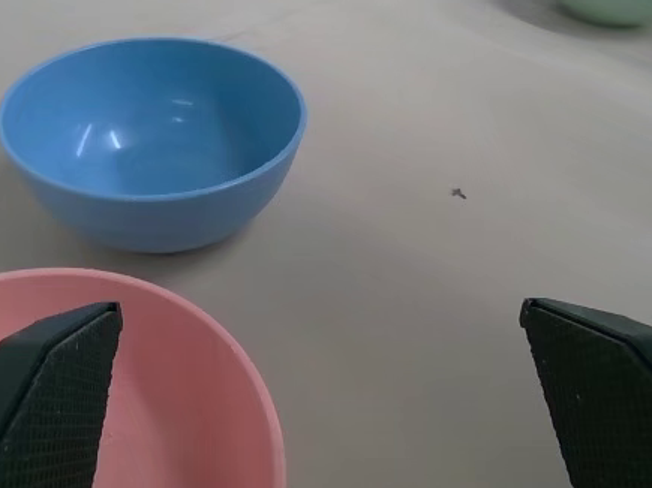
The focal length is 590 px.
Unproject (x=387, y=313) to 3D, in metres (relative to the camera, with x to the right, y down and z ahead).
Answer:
(0.025, 0.029, 0.250)

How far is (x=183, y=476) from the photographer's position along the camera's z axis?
0.182 m

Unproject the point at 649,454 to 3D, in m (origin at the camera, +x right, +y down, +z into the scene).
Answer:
(0.039, 0.025, 0.073)

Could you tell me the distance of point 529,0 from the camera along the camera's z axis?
0.513m

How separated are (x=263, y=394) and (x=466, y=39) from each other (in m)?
0.364

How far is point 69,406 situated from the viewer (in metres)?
0.075

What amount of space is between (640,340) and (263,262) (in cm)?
19.5

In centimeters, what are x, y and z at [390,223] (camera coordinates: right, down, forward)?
(3.1, -1.0, 29.1)

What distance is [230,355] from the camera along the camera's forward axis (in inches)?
6.86

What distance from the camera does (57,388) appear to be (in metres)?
0.071

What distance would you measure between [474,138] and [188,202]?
0.639 feet

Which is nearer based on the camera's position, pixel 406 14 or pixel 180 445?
pixel 180 445

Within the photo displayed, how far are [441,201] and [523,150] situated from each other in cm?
7.4

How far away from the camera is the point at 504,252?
0.936 ft

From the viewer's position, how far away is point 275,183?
0.832 feet

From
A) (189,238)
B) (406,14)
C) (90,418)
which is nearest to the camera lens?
(90,418)

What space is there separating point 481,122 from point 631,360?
30.8 cm

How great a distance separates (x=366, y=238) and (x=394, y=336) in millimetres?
57

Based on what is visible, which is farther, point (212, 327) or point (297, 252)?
point (297, 252)

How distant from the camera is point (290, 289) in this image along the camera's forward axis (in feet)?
0.828

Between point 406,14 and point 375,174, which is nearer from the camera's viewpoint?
point 375,174

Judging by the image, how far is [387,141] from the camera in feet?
1.109

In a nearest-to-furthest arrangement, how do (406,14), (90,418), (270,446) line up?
(90,418)
(270,446)
(406,14)
